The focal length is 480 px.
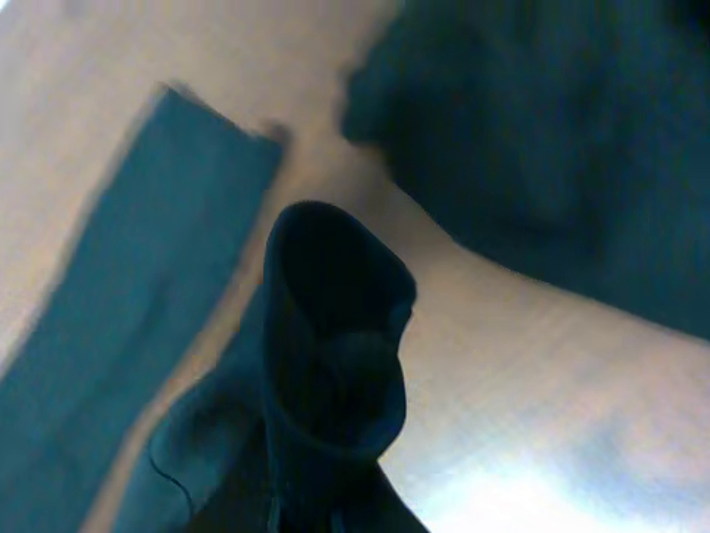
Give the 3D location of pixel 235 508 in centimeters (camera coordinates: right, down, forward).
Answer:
(-1.4, 2.9, 5.6)

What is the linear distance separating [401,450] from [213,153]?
7.96 inches

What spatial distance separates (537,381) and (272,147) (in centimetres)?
18.6

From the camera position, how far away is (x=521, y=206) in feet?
0.700

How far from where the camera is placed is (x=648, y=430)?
0.679ft

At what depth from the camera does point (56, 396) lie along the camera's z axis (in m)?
0.303

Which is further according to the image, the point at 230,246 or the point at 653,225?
the point at 230,246

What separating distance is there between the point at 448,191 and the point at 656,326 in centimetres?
10.2

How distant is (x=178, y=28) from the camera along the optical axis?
1.035 ft

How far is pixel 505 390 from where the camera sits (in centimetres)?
22.5

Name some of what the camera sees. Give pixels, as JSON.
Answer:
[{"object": "cuff", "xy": [333, 320]}]

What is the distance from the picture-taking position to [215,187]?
289 mm

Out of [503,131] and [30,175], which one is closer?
[503,131]

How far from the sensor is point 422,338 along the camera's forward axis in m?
0.239

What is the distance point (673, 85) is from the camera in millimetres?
191

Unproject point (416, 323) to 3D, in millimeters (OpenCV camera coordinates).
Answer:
(30, 28, 241)

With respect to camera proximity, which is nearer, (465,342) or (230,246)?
(465,342)

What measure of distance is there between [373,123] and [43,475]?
1.008ft
